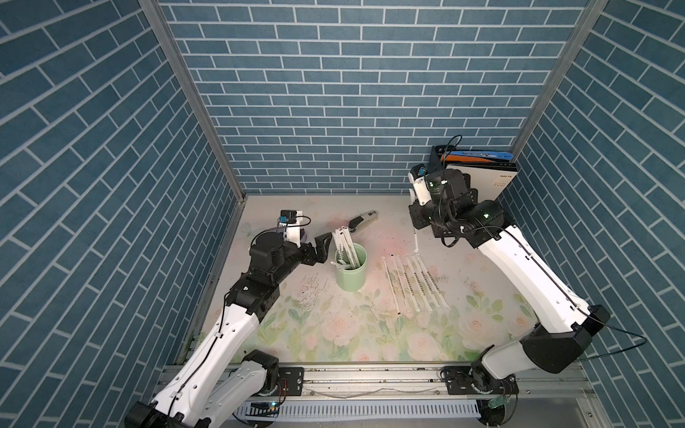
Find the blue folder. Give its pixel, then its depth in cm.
(491, 155), 96.9 cm
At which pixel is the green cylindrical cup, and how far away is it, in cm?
(353, 279), 87.4 cm
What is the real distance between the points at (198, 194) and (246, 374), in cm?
64.6
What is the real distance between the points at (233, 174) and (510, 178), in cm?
111.3
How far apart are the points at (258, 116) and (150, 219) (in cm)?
49.8
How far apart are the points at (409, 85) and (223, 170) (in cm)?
82.4
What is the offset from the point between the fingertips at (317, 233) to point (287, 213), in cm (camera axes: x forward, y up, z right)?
-12.4, 5.5, -5.4
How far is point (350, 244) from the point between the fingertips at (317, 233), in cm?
16.3
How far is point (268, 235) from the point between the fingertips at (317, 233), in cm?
19.4
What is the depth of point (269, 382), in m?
0.664
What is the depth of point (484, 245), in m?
0.473
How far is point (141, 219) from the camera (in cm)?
69.1
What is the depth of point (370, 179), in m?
1.216
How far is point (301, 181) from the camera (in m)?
1.220
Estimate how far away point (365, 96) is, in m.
0.916
